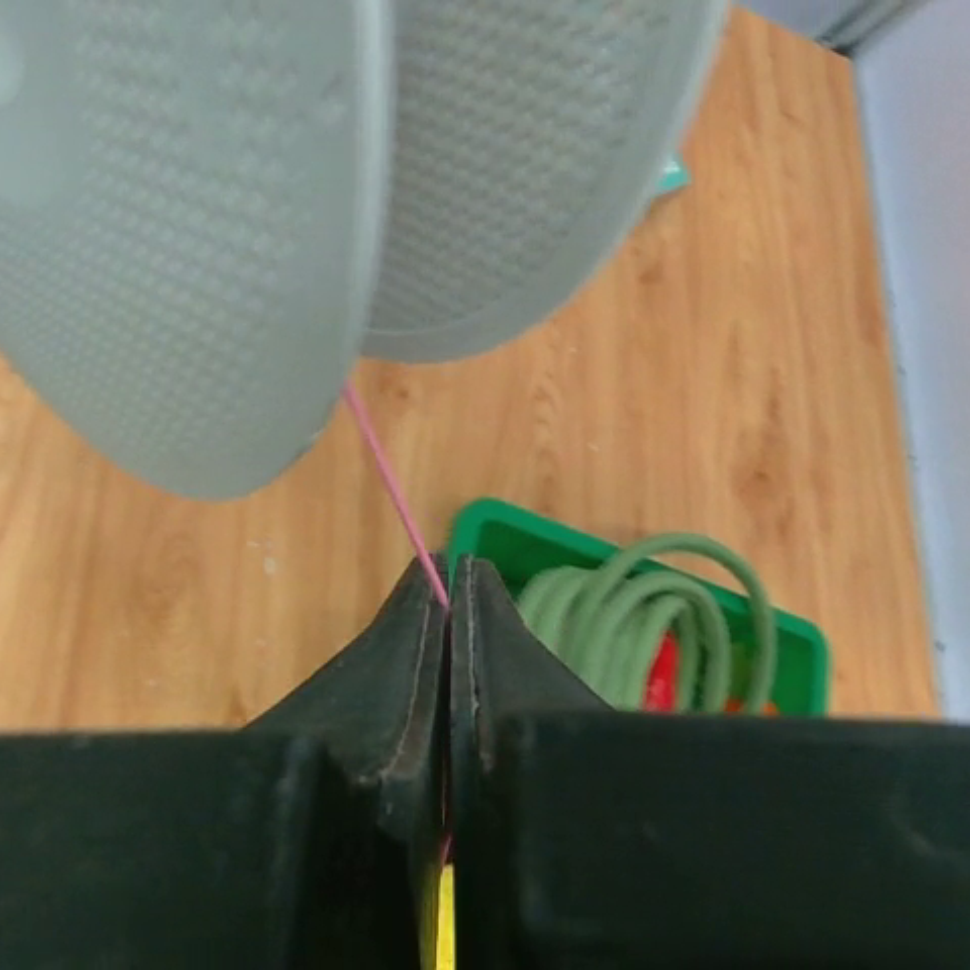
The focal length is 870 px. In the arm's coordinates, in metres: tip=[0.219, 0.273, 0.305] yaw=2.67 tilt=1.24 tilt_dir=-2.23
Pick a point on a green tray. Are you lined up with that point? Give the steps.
Green tray: at (502, 534)
Where the gripper would land, going straight down: (141, 694)
Offset right in the image ≈ 0.159 m
Offset up in the image ≈ 0.081 m
Image right, in the arm's axes = (cos(yaw), sin(yaw)) = (cos(2.67), sin(2.67)) = (-0.891, 0.454)
Image up, in the arm's axes = (-sin(yaw), cos(yaw)) = (-0.454, -0.891)
Move = offset right × image right + offset up × image up = 0.159 × (-0.891, 0.454) + 0.081 × (-0.454, -0.891) = (-0.178, 0.000) m
Goal = tip + move = (0.219, 0.273) + (-0.178, 0.000) = (0.041, 0.273) m
Length of the move = √((-0.178)² + 0.000²) = 0.178 m
Lined up (within 0.02 m)? 0.178 ≥ 0.02, so no
